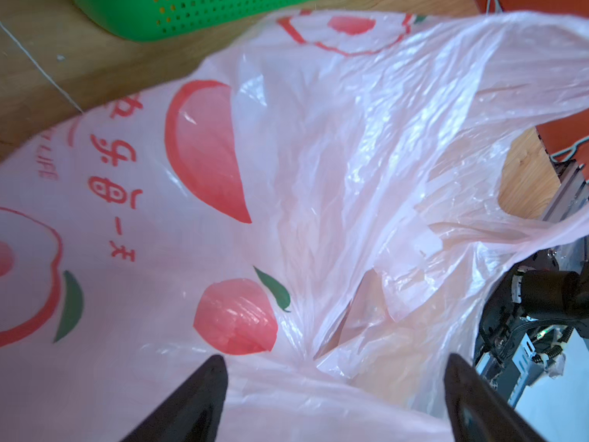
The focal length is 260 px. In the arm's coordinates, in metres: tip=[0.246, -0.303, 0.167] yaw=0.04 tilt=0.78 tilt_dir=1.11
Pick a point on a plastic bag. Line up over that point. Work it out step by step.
Plastic bag: at (354, 141)
Where the gripper would land: (259, 316)
Gap right in the image ≈ 0.009 m
Gap up in the image ≈ 0.086 m
Image right, in the arm's axes = (cos(yaw), sin(yaw)) = (cos(0.04), sin(0.04)) = (0.999, 0.040)
Image up, in the arm's axes = (-sin(yaw), cos(yaw)) = (-0.040, 0.999)
Move = gap right · image right + gap up · image up = 0.009 · (0.999, 0.040) + 0.086 · (-0.040, 0.999) = (0.006, 0.086) m
New position = tip + move = (0.246, -0.303) + (0.006, 0.086) = (0.252, -0.217) m
Length of the move = √(0.006² + 0.086²) = 0.086 m
Lined up already (within 0.02 m)? 0.086 ≥ 0.02, so no
